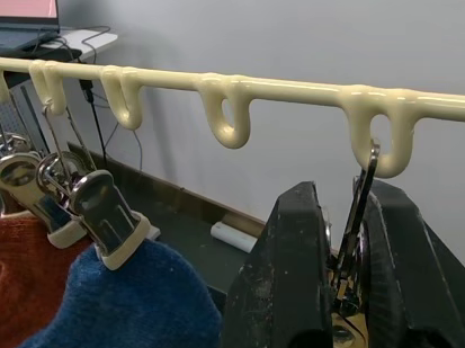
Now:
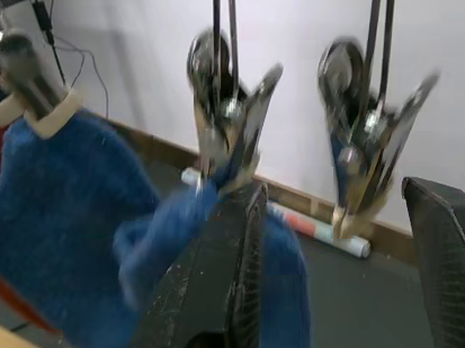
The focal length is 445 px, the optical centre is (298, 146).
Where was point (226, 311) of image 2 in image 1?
on the gripper
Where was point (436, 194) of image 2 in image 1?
on the gripper
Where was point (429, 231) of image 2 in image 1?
on the gripper
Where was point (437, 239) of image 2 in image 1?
on the gripper
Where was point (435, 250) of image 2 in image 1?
on the gripper
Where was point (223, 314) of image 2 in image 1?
on the gripper
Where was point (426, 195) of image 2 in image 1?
on the gripper
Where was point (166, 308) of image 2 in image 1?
on the gripper
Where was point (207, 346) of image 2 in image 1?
on the gripper
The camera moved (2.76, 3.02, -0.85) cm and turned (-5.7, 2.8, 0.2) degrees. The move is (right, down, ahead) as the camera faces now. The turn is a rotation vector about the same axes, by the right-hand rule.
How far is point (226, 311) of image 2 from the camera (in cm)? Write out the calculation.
In image 1: it moves with the camera, so can't triangulate
Depth by eye ≈ 6.3 cm
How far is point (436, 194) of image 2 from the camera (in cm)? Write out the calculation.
In image 1: it moves with the camera, so can't triangulate
Depth by eye ≈ 8.8 cm
